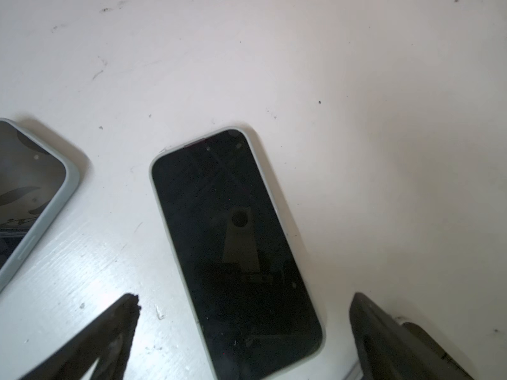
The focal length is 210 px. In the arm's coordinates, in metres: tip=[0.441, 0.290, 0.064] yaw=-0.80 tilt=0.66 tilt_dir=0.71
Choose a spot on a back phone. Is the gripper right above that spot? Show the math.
Back phone: pixel (236, 250)
Where the gripper would land: (236, 282)
Error right in the image ≈ 0.000 m
Error up in the image ≈ 0.018 m
Image right, in the arm's axes = (cos(yaw), sin(yaw)) = (cos(-0.80), sin(-0.80)) = (0.697, -0.717)
Image up, in the arm's axes = (-sin(yaw), cos(yaw)) = (0.717, 0.697)
Move = error right * image right + error up * image up = 0.000 * (0.697, -0.717) + 0.018 * (0.717, 0.697) = (0.013, 0.013) m
Target = tip + move = (0.441, 0.290) + (0.013, 0.013) = (0.454, 0.303) m
Distance to move = sqrt(0.013^2 + 0.013^2) = 0.018 m
Lined up (within 0.02 m)? 0.018 < 0.02, so yes
